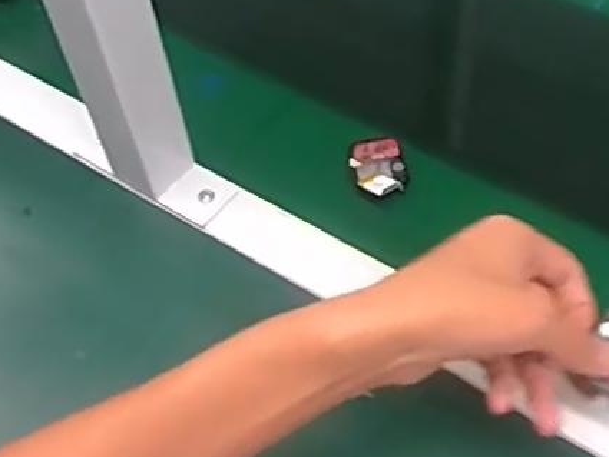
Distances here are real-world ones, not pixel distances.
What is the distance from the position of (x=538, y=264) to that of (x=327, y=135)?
258mm

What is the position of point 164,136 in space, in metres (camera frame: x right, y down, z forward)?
(-0.088, -0.059, 0.532)

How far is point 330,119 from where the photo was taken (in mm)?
635

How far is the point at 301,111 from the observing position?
62.3cm

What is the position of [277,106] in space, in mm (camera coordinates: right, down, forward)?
(-19, -91, 611)

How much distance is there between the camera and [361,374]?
1.210ft

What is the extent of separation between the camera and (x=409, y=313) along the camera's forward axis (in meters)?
0.363

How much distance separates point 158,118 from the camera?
0.520 metres

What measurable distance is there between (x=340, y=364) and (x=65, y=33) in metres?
0.240

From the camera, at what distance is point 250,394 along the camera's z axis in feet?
1.190

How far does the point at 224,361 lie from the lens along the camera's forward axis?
360 millimetres

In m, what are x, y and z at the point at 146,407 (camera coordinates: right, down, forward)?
(-0.065, 0.074, 0.358)

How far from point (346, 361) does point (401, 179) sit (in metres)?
0.210

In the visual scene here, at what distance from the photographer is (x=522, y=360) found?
1.347 ft

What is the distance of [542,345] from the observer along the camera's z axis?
0.384m
